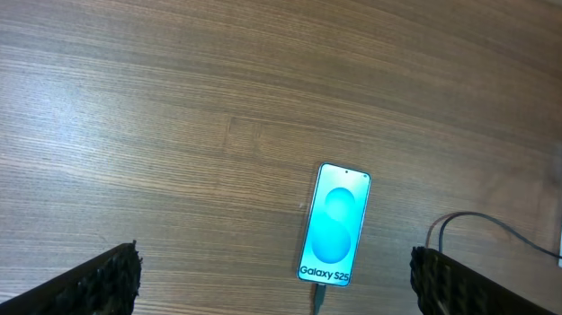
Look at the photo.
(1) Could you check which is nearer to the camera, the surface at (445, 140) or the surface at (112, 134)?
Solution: The surface at (112, 134).
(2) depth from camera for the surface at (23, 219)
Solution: 29.8cm.
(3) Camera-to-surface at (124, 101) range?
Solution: 32.6cm.
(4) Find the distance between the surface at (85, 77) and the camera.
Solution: 31.9cm.
